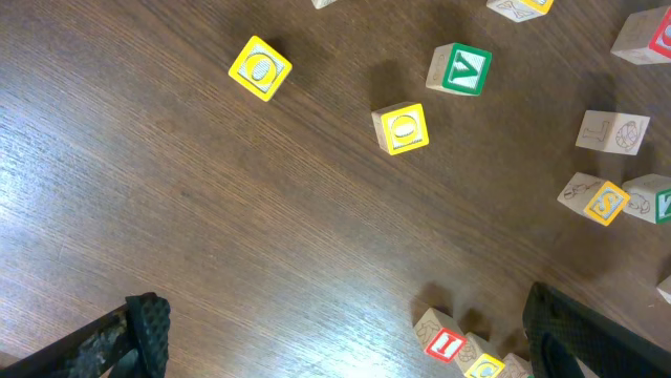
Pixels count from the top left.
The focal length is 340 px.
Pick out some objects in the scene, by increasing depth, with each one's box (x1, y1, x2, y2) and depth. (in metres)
1. wooden toy block: [229, 36, 293, 102], 0.219 m
2. wooden toy block: [426, 43, 493, 96], 0.234 m
3. wooden toy block: [372, 102, 429, 155], 0.241 m
4. wooden toy block: [611, 5, 671, 65], 0.250 m
5. wooden toy block: [576, 110, 650, 155], 0.262 m
6. wooden toy block: [558, 172, 630, 226], 0.277 m
7. yellow letter block: [584, 182, 630, 226], 0.278 m
8. wooden toy block: [623, 174, 671, 224], 0.286 m
9. wooden toy block: [414, 309, 467, 363], 0.299 m

